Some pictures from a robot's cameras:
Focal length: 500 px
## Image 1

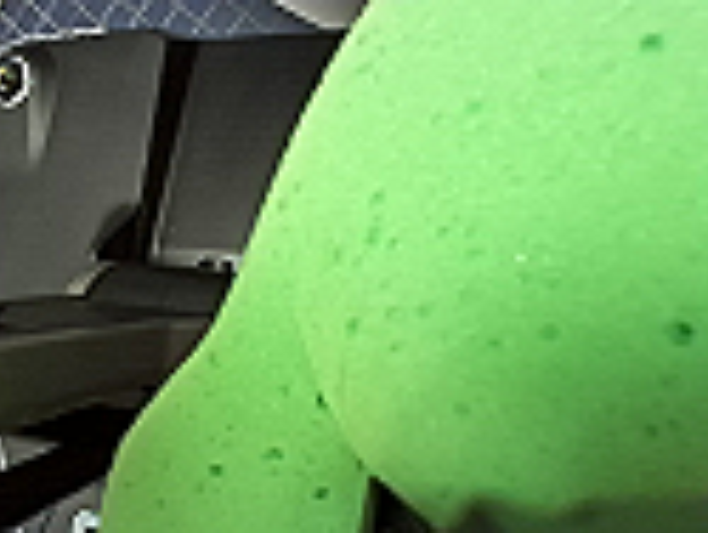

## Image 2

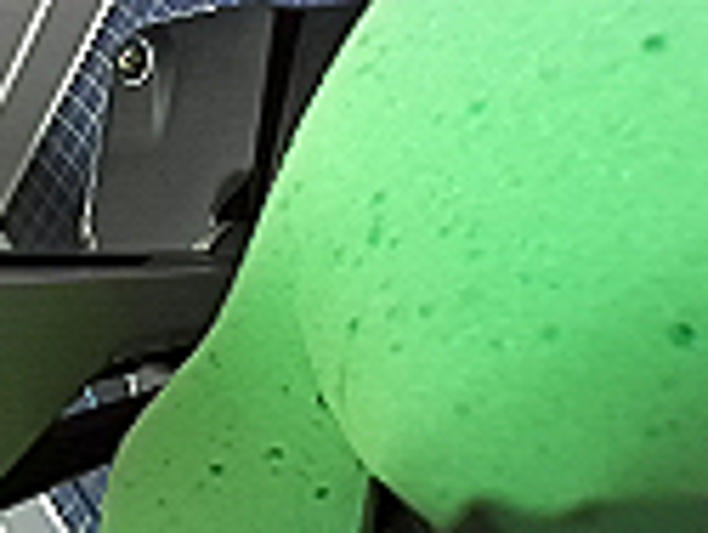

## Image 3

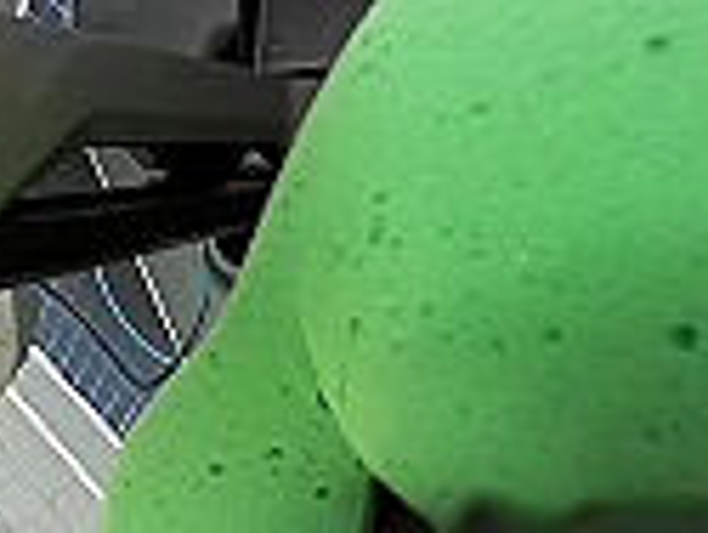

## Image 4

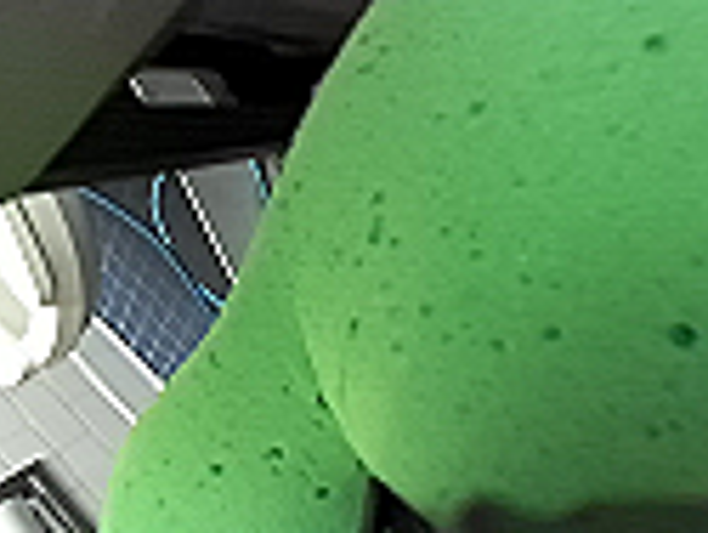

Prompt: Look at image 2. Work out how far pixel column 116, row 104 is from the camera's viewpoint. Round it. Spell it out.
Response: Fifty-eight centimetres

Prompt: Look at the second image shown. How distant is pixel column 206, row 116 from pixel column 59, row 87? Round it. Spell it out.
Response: Seventy-two centimetres

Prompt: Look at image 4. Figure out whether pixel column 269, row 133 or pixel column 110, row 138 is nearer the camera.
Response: Pixel column 110, row 138

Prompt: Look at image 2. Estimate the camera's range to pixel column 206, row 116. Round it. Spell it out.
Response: Fifty-three centimetres

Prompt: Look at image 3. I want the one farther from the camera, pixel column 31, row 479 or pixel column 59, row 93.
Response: Pixel column 31, row 479

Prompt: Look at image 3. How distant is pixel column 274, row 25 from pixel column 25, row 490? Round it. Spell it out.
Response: One hundred centimetres

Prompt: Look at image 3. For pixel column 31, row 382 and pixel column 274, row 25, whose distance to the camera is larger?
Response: Pixel column 31, row 382

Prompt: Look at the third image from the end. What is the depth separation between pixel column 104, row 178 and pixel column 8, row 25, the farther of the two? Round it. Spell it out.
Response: Thirty-one centimetres

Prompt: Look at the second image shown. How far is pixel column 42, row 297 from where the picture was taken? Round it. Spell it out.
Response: Fourteen centimetres

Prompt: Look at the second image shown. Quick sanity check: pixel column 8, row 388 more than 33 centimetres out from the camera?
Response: No

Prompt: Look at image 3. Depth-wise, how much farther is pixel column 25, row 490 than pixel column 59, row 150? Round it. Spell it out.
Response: Seventy-nine centimetres

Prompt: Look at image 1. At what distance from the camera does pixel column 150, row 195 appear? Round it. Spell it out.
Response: Forty-seven centimetres

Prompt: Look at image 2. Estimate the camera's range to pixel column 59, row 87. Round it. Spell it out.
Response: One hundred three centimetres

